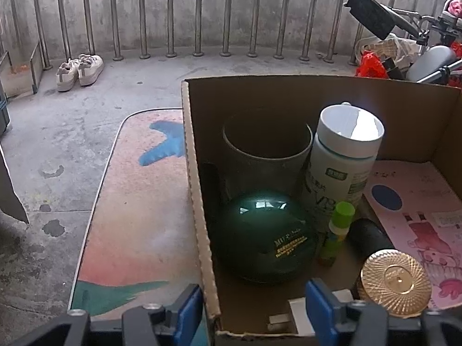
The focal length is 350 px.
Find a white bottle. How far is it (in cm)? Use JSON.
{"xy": [348, 137], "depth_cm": 26.1}
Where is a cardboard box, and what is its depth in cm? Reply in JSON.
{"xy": [436, 124], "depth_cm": 39.1}
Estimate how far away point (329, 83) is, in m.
0.33
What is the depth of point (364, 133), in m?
0.27
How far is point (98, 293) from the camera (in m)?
0.27
